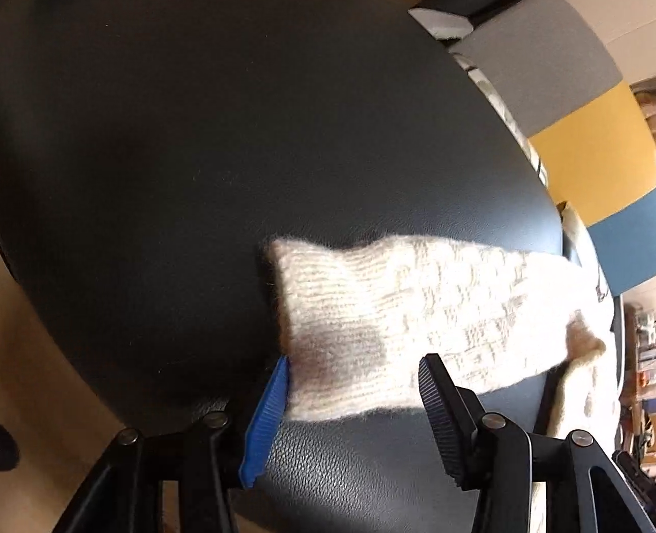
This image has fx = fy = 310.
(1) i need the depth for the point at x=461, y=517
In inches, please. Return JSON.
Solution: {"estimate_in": 6.6}
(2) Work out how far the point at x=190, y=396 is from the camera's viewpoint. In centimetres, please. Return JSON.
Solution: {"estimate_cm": 11.8}
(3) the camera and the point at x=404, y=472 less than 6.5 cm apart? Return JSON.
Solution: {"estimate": false}
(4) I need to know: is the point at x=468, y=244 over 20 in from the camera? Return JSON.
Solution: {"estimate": false}
